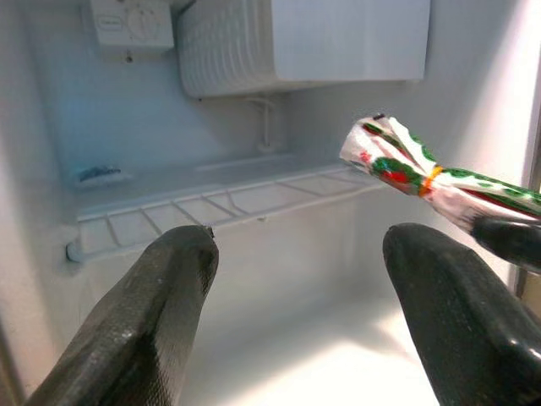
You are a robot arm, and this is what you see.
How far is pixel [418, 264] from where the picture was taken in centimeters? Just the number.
8.2

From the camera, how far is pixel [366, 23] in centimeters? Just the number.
29.0

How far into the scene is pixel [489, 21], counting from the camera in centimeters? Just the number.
29.0

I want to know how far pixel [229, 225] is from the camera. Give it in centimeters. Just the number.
27.6

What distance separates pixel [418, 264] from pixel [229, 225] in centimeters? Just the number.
20.6

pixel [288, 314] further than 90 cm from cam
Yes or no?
no

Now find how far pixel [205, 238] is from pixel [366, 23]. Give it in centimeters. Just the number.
27.5

